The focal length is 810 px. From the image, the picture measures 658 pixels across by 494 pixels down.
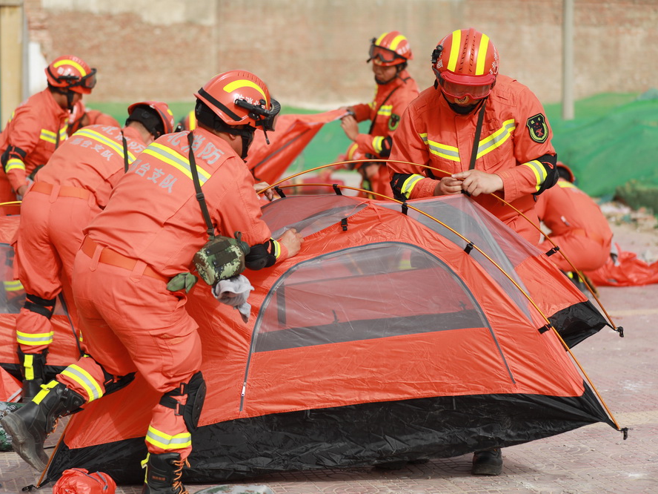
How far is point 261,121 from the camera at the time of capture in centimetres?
349

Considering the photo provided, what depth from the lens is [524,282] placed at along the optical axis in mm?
4016

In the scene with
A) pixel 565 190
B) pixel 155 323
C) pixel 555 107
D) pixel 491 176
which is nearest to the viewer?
pixel 155 323

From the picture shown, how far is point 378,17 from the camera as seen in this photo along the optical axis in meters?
25.8

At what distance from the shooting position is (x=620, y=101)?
24.2 metres

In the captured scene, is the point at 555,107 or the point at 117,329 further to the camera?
the point at 555,107

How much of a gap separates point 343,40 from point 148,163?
76.6ft

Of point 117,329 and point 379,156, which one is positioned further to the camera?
point 379,156

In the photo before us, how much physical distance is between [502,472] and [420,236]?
3.87ft

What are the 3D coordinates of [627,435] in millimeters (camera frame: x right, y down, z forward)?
(1465, 921, 3981)

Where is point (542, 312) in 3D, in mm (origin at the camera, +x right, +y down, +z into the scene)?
(975, 300, 3713)

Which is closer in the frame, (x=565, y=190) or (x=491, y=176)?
(x=491, y=176)

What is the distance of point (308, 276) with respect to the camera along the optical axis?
3755 mm

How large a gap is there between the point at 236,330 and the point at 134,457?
745 mm

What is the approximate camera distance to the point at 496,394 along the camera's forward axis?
362 centimetres

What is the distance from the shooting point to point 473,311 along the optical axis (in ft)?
12.2

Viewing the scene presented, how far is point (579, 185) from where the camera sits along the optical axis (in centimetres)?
1317

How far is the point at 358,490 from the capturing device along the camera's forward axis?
11.9 feet

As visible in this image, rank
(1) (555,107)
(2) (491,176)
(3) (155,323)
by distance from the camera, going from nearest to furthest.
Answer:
(3) (155,323)
(2) (491,176)
(1) (555,107)

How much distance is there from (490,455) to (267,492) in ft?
3.56

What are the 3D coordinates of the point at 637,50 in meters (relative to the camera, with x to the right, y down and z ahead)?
(10.48, -6.66, 27.58)

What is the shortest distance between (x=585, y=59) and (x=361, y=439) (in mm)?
26025

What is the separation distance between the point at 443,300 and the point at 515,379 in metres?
0.47
